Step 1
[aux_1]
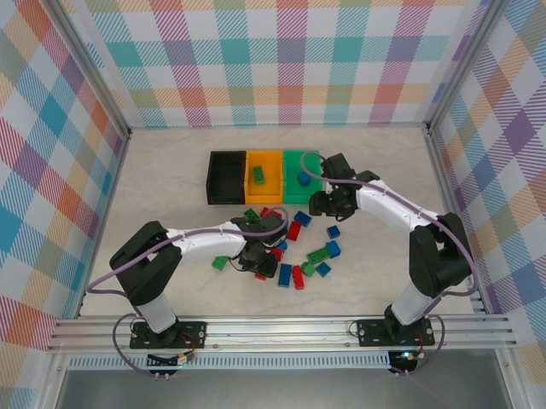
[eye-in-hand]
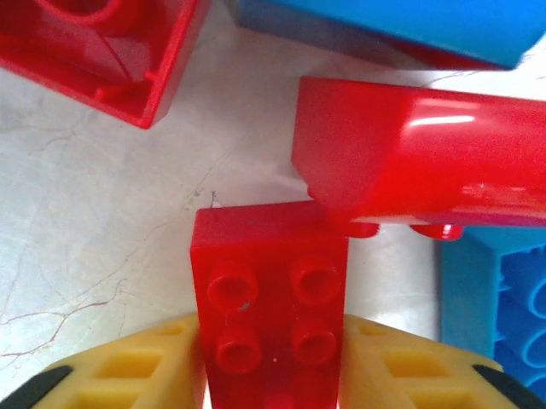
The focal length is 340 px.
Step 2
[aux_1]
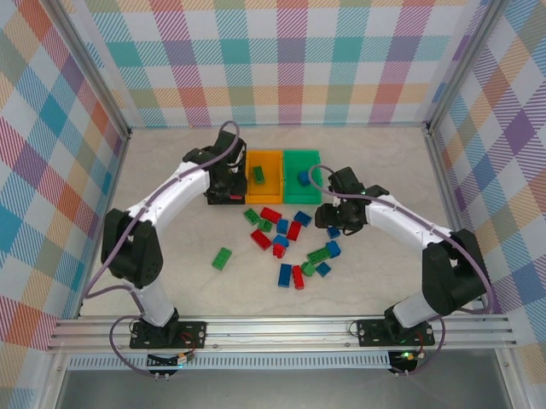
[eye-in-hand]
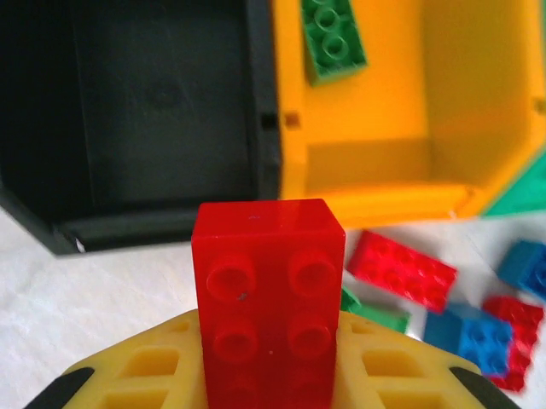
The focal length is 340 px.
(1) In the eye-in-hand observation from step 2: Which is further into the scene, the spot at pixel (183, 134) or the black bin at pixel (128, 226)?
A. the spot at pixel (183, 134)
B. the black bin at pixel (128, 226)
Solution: A. the spot at pixel (183, 134)
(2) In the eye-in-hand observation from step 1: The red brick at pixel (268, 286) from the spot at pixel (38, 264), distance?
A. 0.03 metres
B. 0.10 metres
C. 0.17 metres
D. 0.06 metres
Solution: D. 0.06 metres
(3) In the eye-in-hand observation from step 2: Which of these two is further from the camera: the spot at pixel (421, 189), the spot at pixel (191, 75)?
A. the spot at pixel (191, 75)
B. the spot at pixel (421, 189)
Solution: A. the spot at pixel (191, 75)
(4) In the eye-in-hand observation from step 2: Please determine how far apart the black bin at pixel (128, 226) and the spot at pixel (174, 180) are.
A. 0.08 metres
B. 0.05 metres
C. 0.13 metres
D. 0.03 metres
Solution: B. 0.05 metres
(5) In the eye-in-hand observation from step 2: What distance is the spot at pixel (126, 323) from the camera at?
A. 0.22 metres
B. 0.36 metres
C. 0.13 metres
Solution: A. 0.22 metres
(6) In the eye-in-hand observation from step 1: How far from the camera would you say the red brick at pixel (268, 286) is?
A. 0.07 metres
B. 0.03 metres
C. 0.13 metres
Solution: A. 0.07 metres
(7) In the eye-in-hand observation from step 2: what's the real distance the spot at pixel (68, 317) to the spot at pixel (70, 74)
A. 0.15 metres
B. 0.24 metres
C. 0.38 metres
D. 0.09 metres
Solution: A. 0.15 metres
